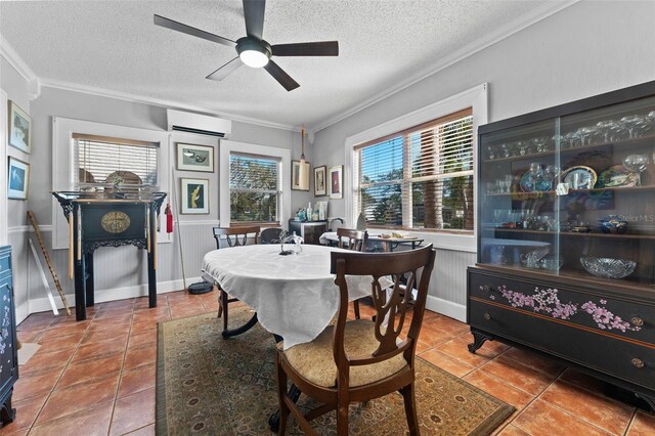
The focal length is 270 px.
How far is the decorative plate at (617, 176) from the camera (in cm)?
175.2
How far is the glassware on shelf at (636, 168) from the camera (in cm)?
169.0
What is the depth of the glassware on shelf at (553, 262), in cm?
198.4
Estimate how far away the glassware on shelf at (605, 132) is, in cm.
176.4
